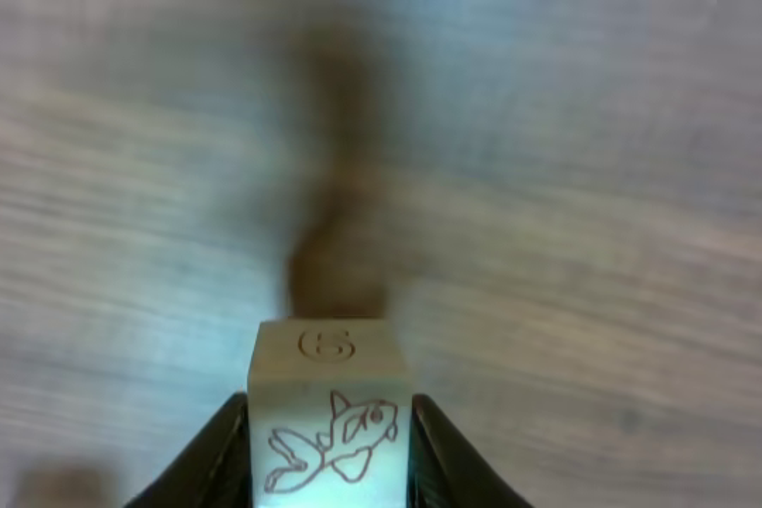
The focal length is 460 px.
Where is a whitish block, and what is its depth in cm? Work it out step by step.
Location: (328, 374)
Edge pixels: (249, 414), (409, 414)
Size in pixels = 409 - 249 = 160 px
Actual size ≈ 2.9 cm
Depth = focal length * actual size / size in pixels = 460 * 2.9 / 160 = 8.3 cm
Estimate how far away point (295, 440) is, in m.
0.082
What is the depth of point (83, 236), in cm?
11.5
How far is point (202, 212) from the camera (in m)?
0.113
